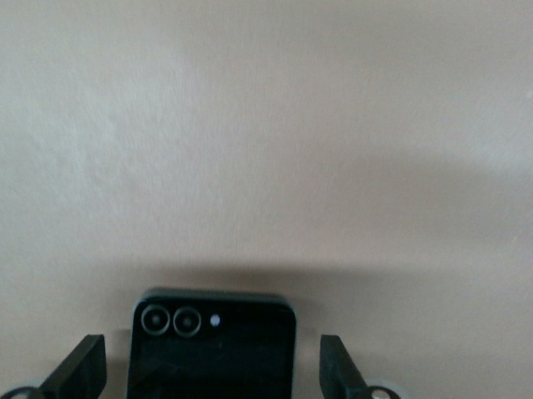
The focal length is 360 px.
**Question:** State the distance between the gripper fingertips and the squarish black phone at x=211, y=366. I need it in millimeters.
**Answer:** 17mm

